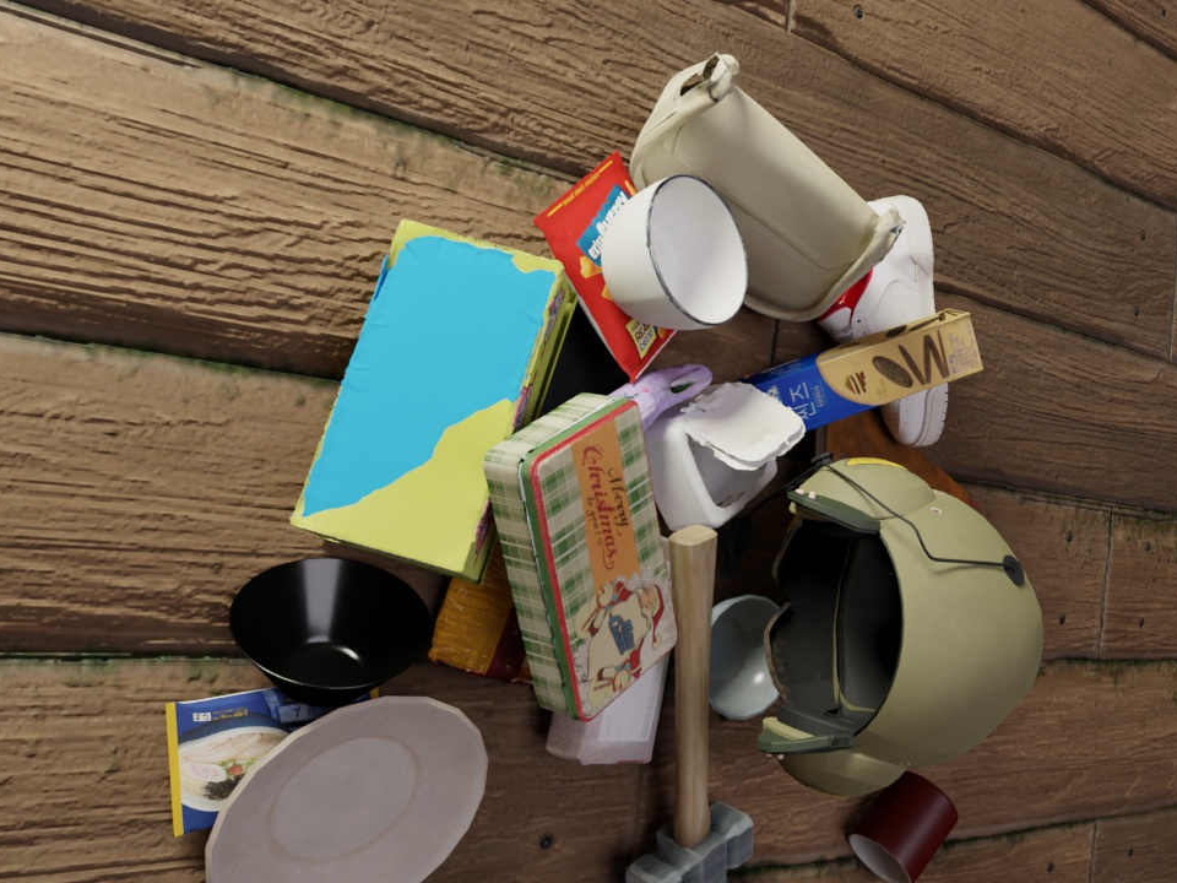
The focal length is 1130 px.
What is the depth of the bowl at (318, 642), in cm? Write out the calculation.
Opposite edges: (230, 632), (432, 632)
Actual size ≈ 13.3 cm
Apparent size = 432 − 230 = 202 px
Distance = focal length × actual size / apparent size = 1130 × 13.3 / 202 = 74.4 cm
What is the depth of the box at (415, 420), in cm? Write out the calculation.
Opposite edges: (492, 243), (383, 554)
Actual size ≈ 22.2 cm
Apparent size = √((492 − 383)² + (554 − 243)²) = 330 px
Distance = focal length × actual size / apparent size = 1130 × 22.2 / 330 = 76.0 cm
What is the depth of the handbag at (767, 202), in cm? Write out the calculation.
Opposite edges: (661, 91), (858, 281)
Actual size ≈ 22.0 cm
Apparent size = √((858 − 661)² + (281 − 91)²) = 274 px
Distance = focal length × actual size / apparent size = 1130 × 22.0 / 274 = 90.7 cm
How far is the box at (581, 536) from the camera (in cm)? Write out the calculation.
Opposite edges: (552, 410), (609, 704)
Actual size ≈ 20.4 cm
Apparent size = √((609 − 552)² + (704 − 410)²) = 299 px
Distance = focal length × actual size / apparent size = 1130 × 20.4 / 299 = 77.1 cm
